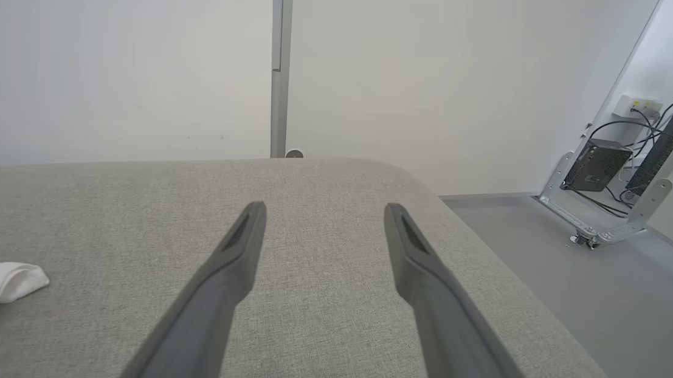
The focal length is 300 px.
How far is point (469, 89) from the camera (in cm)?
76.2
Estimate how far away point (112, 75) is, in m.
0.513
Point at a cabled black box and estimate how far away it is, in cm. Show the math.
Position in the image: (596, 166)
Edge pixels: (580, 190), (615, 141)
Apparent span = √((615 - 580)² + (190 - 141)²) = 60 px
True span ≈ 23.9 cm
Distance from the camera = focal length · true span / apparent span = 300 · 23.9 / 60 = 119.5 cm
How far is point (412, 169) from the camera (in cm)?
85.3
